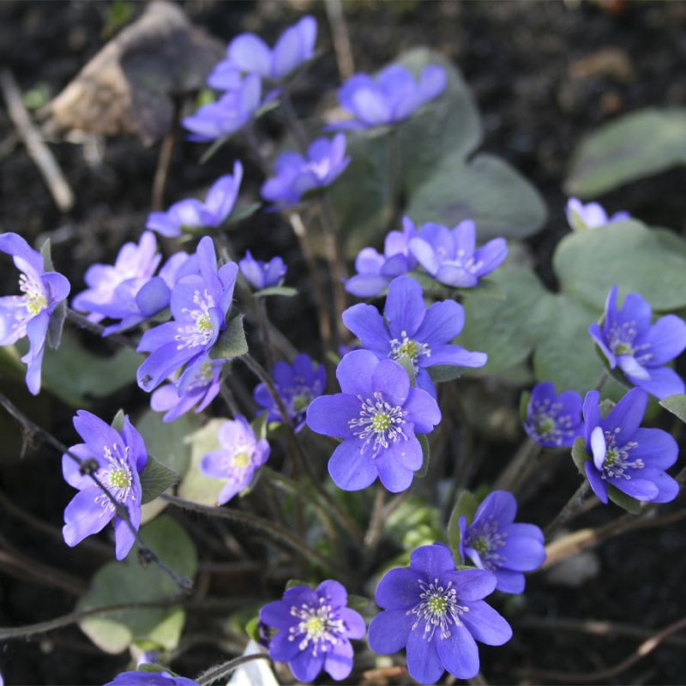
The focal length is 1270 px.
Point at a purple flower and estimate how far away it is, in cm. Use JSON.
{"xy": [189, 321], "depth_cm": 23.1}
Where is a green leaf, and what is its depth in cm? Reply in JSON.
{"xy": [141, 592], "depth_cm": 27.2}
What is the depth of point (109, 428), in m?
0.22
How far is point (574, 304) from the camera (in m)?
0.29
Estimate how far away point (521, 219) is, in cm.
32.3
